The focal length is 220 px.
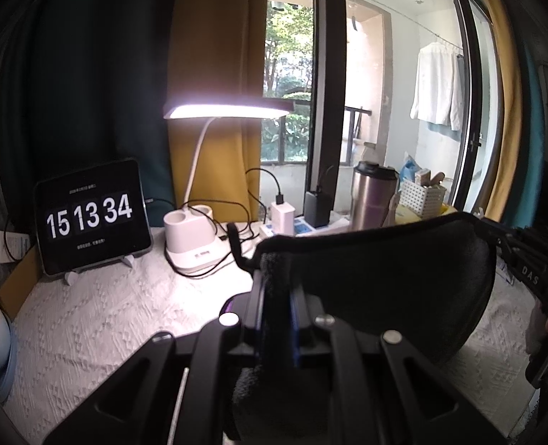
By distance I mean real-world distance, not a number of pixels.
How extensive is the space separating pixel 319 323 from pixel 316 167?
1.759 ft

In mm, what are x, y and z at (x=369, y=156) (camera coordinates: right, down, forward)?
(991, -683, 2043)

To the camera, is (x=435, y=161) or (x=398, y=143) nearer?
(x=435, y=161)

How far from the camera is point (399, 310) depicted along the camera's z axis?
0.440 ft

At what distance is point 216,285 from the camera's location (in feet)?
1.041

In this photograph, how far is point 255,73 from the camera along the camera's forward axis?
12.09 inches

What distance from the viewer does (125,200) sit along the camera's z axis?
0.339m

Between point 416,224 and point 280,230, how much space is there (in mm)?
252

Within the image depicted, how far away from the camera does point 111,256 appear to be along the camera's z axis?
0.317 m

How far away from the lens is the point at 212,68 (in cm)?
27.2

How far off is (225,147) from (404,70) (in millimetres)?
2358

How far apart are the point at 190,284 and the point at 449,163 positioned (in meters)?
2.137

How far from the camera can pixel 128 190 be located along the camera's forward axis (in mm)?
343

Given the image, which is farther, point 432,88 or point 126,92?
point 432,88

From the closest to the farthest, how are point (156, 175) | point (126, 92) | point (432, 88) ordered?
point (126, 92) → point (156, 175) → point (432, 88)

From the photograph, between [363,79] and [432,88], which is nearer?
[432,88]

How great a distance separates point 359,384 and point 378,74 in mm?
2559

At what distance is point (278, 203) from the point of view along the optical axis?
0.394 m

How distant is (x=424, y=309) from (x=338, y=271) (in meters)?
0.088

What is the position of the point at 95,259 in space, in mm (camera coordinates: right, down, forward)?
(-327, 66, 298)

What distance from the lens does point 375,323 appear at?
0.416ft

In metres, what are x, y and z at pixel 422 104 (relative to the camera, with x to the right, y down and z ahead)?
(1.256, -1.007, 1.336)

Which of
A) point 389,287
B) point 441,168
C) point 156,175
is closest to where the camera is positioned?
point 389,287
